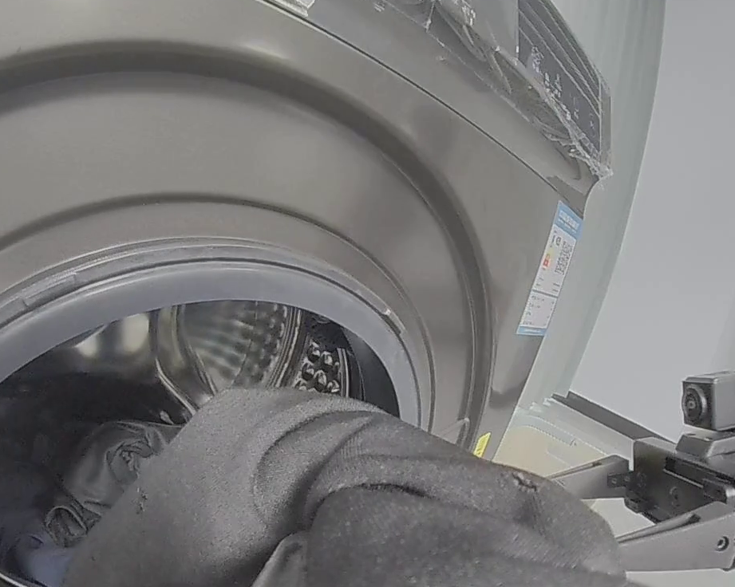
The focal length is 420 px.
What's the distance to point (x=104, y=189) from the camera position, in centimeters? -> Estimated at 12.1 centimeters.
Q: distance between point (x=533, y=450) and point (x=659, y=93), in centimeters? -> 209.0 centimeters
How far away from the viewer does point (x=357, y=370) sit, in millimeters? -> Looks like 258 millimeters.
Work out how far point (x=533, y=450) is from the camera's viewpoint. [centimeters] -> Somewhere near 91.7 centimeters.
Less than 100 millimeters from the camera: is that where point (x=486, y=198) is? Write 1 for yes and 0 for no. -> 0
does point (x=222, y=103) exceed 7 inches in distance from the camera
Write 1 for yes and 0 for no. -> 0
